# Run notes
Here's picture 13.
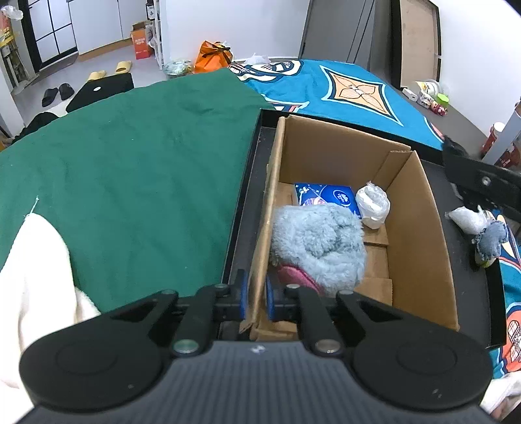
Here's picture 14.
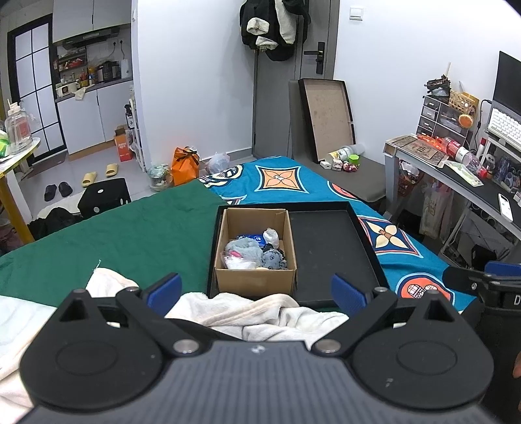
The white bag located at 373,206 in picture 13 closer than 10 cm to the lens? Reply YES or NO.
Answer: NO
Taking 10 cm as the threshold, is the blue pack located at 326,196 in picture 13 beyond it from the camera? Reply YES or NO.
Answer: YES
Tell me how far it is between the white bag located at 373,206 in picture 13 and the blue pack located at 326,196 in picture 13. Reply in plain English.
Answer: My estimate is 5.2 cm.
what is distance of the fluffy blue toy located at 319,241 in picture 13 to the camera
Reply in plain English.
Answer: It's about 17.3 cm away.
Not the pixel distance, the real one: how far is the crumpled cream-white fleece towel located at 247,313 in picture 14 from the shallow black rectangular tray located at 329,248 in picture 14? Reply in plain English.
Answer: About 31.5 cm, straight-line.
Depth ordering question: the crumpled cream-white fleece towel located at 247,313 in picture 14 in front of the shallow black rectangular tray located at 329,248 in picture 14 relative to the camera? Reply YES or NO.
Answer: YES
